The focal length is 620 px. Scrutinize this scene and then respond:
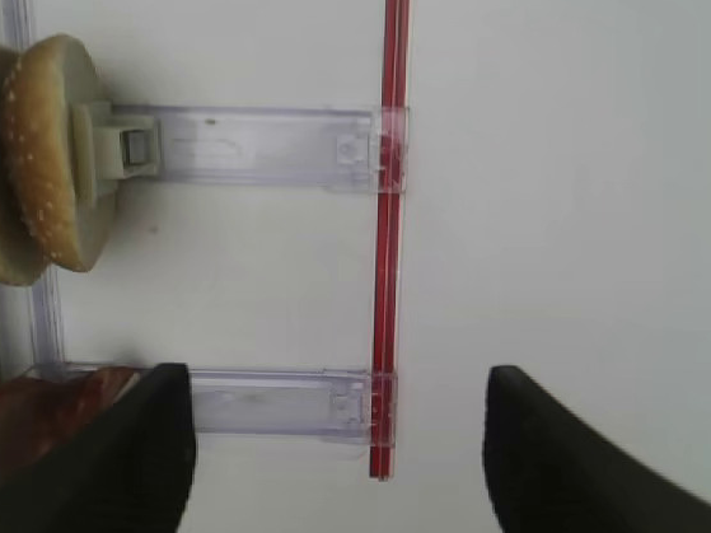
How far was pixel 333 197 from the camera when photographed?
28.3cm

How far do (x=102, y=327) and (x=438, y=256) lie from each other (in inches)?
6.51

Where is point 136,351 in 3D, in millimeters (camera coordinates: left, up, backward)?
(107, -42, -305)

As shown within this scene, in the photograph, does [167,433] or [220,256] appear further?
[220,256]

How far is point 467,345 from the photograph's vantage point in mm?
303

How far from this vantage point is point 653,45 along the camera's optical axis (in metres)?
0.265

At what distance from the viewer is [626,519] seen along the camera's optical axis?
7.2cm

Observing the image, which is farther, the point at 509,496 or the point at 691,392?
the point at 691,392

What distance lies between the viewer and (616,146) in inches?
10.90

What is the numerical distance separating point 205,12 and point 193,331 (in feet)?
0.481

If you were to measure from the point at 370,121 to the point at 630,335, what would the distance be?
159 mm

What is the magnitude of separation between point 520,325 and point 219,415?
0.508 feet

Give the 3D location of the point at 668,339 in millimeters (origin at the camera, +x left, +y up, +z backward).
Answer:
(-148, -34, -302)

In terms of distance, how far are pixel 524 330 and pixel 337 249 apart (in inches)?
3.83

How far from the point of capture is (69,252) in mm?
218

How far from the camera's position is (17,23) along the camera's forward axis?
26.2 cm

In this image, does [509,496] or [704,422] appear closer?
[509,496]

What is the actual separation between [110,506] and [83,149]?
164 millimetres

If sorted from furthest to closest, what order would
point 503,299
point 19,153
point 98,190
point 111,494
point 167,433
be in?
point 503,299 > point 98,190 > point 19,153 > point 167,433 > point 111,494

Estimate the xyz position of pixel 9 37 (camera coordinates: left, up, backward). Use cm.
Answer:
(15.0, 9.9, -26.4)

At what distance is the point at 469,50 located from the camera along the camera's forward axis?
26.5 centimetres

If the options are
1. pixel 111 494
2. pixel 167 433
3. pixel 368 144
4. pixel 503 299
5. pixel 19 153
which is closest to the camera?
pixel 111 494

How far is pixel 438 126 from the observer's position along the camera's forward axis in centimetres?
27.4
